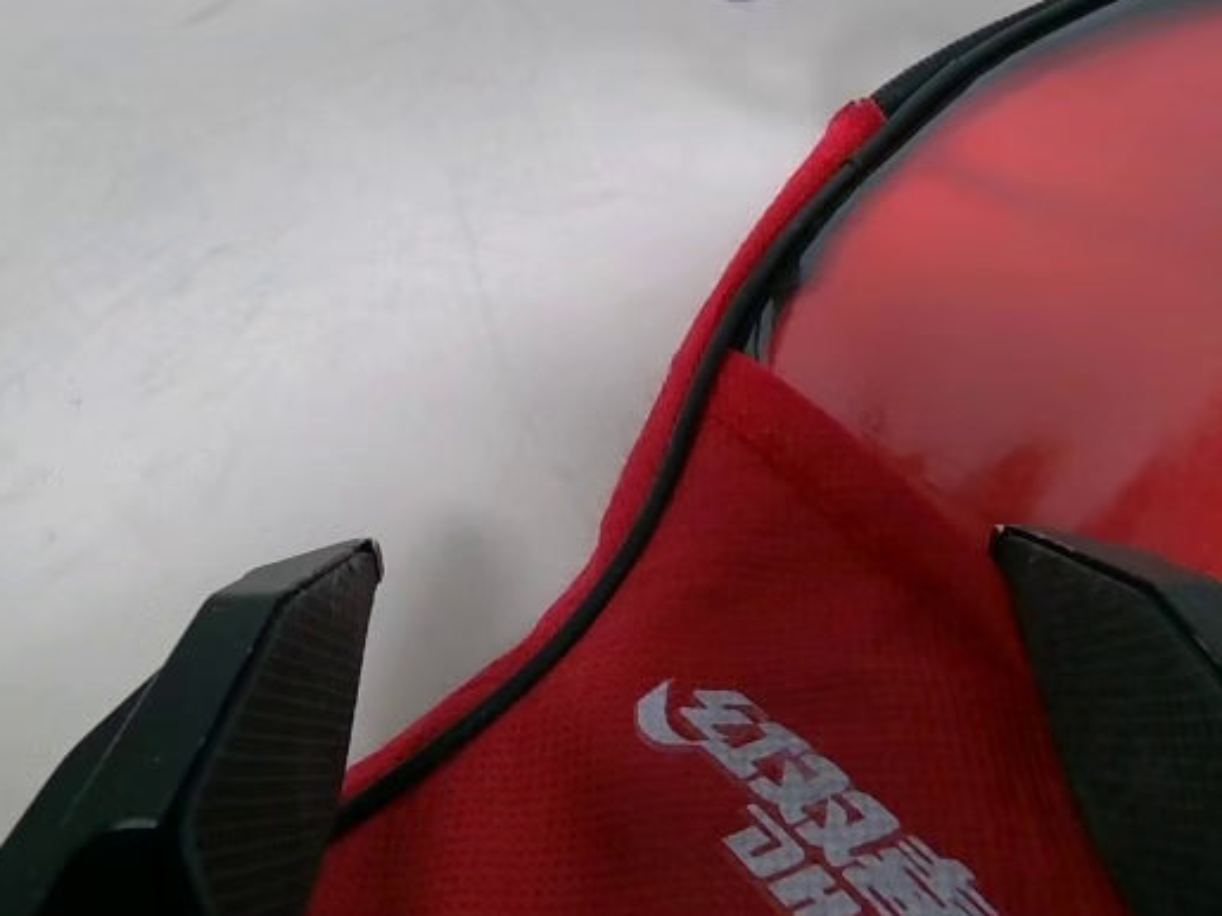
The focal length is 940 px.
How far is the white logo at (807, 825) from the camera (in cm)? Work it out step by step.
True size ≈ 1.4 cm
Opposite edges: (754, 879), (850, 783)
Apparent size = √((850 - 754)² + (879 - 783)²) = 136 px
Depth = focal length × true size / apparent size = 940 × 1.4 / 136 = 9.7 cm
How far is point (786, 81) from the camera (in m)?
0.163
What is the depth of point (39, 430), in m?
0.149
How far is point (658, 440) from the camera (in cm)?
11.8
